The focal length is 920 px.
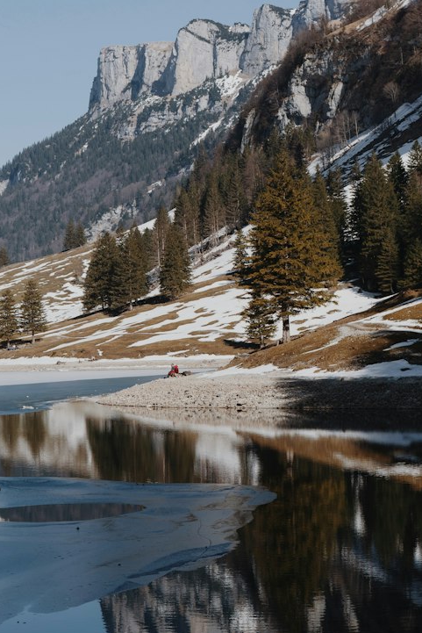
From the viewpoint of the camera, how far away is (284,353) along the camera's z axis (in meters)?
64.5

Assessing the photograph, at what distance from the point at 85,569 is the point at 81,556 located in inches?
48.6

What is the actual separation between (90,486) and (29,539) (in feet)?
25.1

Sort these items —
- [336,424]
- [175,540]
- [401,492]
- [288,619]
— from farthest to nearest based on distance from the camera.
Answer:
[336,424], [401,492], [175,540], [288,619]

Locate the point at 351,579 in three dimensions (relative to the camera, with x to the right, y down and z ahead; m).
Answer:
(2.73, 5.11, 18.14)

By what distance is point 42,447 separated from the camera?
40865mm

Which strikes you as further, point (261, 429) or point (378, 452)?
point (261, 429)

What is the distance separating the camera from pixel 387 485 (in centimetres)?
2748

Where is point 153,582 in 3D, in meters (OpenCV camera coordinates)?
(-1.14, 5.22, 18.34)

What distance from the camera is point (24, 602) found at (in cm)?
1744

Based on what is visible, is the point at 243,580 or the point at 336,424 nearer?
the point at 243,580

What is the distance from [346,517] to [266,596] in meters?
7.10

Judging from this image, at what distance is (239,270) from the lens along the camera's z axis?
78844 mm

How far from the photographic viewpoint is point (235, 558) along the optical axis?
20.0m

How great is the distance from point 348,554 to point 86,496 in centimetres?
1089

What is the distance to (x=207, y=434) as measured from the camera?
4349cm

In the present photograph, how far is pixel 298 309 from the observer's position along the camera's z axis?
78171mm

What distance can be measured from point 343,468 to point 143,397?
1214 inches

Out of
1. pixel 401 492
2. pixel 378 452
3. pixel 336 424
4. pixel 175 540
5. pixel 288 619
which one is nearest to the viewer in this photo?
pixel 288 619

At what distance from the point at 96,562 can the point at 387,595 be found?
654 cm

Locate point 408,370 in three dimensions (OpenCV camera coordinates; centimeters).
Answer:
(1048, 287, 4907)

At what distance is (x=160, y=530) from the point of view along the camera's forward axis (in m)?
23.2

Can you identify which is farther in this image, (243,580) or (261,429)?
(261,429)
